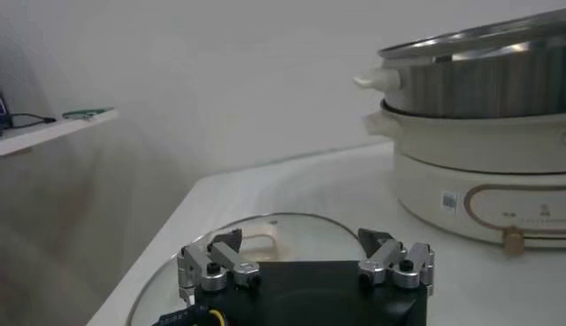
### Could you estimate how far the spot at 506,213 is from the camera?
About 29.0 centimetres

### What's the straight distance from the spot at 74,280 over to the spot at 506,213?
About 110.3 centimetres

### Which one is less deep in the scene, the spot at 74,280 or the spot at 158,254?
The spot at 158,254

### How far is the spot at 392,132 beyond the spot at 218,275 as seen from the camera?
About 20.8 centimetres

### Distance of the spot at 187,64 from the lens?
About 66.2 centimetres

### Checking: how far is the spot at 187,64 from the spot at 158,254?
About 42.9 centimetres

